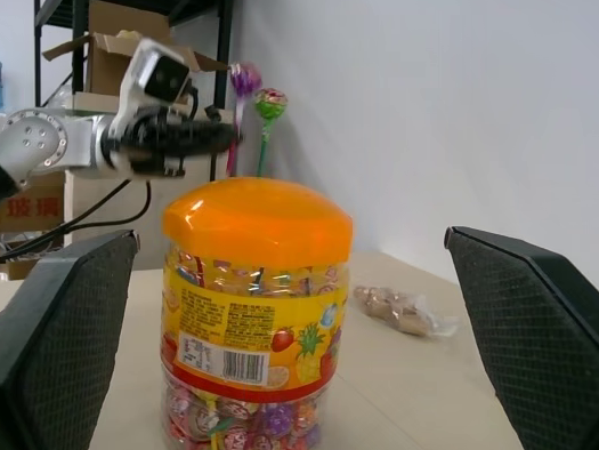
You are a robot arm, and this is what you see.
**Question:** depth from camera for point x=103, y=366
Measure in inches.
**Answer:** 3.0 in

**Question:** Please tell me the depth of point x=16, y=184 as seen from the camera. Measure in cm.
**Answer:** 40.3 cm

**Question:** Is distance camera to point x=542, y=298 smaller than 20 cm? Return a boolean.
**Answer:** true

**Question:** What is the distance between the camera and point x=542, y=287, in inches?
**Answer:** 2.8 in

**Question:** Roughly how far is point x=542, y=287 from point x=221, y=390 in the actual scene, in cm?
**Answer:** 28.0 cm

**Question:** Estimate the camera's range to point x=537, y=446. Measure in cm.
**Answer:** 7.2 cm

